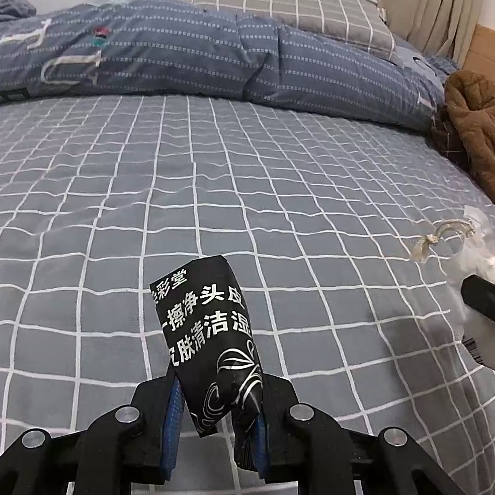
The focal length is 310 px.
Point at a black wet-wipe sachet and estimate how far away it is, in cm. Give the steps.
Pixel: (211, 336)
Endpoints: (178, 378), (258, 354)
Span in pixels = √((258 - 178)² + (378 - 354)²) = 84 px
Real span ≈ 2.5 cm
Depth = focal length × real span / span in pixels = 310 × 2.5 / 84 = 9.2 cm
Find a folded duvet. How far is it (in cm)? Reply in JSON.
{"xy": [165, 54], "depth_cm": 50.9}
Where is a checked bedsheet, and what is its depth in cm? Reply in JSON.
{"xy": [14, 255], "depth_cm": 23.5}
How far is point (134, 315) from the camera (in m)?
0.219
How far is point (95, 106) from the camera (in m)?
0.531
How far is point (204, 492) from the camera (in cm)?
14.5
